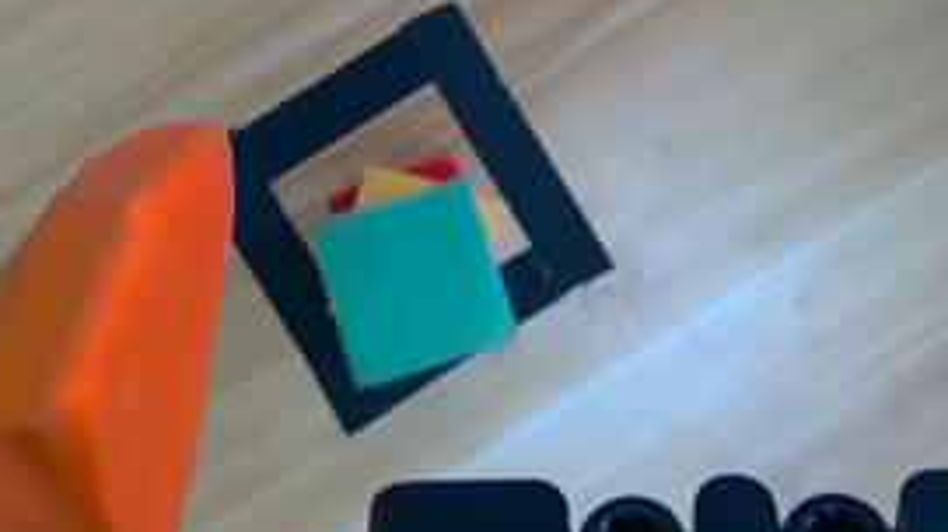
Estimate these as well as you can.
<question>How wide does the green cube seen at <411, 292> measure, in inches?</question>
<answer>1.6 in</answer>
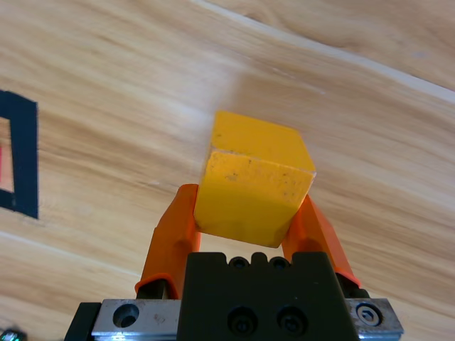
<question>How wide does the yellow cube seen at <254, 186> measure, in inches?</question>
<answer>1.6 in</answer>
